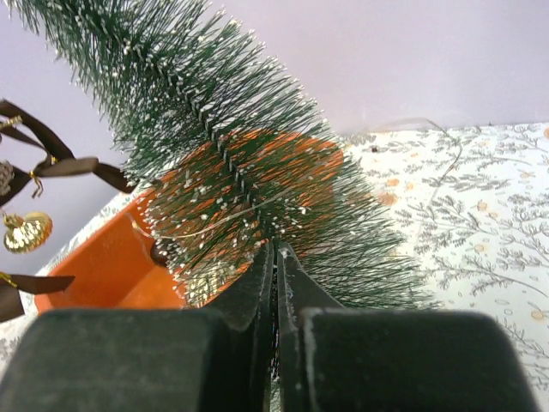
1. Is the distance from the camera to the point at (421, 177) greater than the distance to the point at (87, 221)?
No.
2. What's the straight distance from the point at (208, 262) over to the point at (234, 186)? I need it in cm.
3.8
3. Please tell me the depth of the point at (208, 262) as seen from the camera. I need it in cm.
16.0
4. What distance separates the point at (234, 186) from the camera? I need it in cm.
15.5
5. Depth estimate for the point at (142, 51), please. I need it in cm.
13.5
